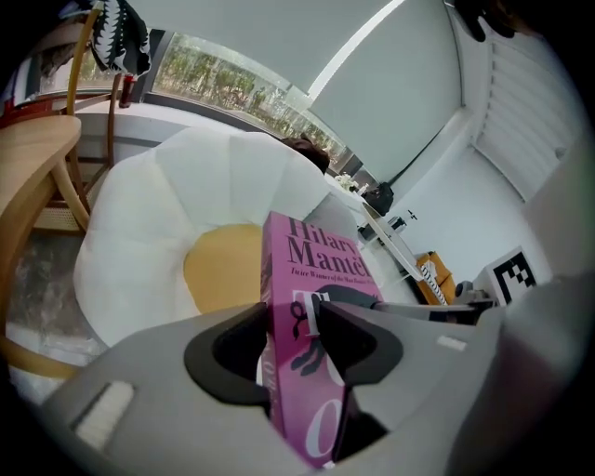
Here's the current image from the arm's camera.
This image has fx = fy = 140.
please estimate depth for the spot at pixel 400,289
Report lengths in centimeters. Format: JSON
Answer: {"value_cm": 160.9}
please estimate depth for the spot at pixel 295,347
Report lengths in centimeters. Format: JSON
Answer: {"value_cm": 8.4}
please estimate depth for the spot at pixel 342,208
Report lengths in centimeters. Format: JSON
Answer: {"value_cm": 59.3}
